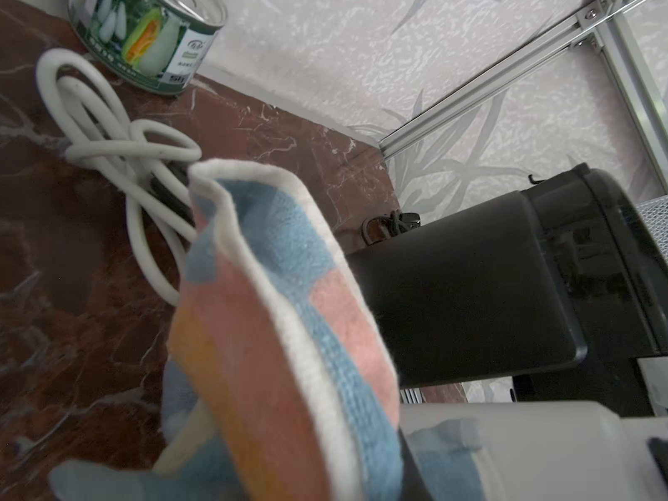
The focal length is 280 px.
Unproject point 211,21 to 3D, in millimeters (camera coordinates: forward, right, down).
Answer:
(190, -82, -143)

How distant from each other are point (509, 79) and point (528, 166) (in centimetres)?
14.4

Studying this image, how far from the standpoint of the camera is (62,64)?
152 millimetres

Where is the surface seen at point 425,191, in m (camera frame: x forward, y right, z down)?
(0.602, 0.199, -0.120)

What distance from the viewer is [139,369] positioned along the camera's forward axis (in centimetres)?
15.4

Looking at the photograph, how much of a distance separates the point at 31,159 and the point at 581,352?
0.310m

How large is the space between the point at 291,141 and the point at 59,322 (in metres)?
0.257

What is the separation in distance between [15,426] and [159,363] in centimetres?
5.4

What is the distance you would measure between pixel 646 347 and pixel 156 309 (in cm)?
27.1

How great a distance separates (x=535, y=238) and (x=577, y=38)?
1.514ft

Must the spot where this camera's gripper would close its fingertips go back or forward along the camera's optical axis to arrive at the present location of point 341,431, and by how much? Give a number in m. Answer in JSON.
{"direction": "back", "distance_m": 0.046}

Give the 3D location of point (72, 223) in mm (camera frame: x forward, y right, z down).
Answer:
(150, -135, -13)

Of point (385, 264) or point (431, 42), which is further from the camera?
point (431, 42)

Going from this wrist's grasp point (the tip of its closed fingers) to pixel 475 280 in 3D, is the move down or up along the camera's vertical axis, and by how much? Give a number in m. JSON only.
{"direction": "up", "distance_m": 0.031}

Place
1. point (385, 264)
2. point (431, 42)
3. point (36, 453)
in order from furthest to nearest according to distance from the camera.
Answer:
point (431, 42) > point (385, 264) > point (36, 453)

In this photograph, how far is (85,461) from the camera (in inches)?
5.11

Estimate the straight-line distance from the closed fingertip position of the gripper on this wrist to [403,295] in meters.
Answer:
0.130

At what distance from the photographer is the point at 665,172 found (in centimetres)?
37.7

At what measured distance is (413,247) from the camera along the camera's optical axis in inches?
8.45

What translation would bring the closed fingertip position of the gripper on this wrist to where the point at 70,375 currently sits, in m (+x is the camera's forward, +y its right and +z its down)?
(0.038, -0.125, 0.004)

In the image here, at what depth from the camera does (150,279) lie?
146 mm

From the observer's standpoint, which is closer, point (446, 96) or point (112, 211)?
point (112, 211)

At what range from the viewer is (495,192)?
52.6 cm

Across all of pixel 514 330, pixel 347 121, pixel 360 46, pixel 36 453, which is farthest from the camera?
pixel 347 121

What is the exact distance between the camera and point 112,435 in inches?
5.46

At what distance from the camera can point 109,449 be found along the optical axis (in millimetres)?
137

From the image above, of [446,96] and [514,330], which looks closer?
[514,330]
